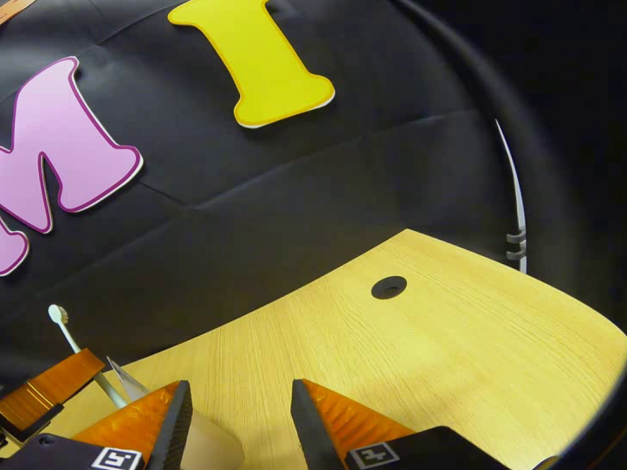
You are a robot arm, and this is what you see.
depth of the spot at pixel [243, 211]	16.4 in.
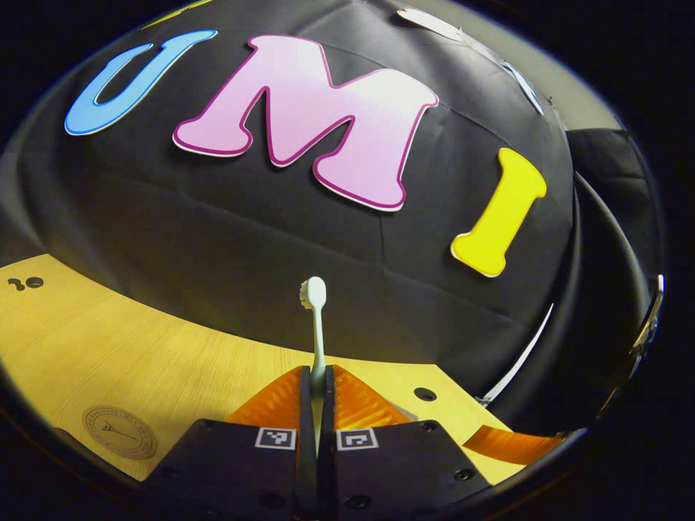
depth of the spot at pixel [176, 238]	11.2 in.
